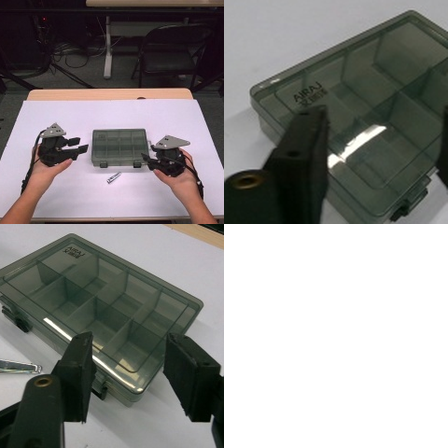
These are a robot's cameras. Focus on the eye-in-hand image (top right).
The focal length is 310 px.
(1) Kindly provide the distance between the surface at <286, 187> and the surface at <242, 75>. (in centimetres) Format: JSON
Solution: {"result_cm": 24.8}
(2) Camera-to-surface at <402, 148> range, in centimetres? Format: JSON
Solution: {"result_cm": 27.3}
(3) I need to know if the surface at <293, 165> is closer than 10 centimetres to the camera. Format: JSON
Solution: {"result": true}
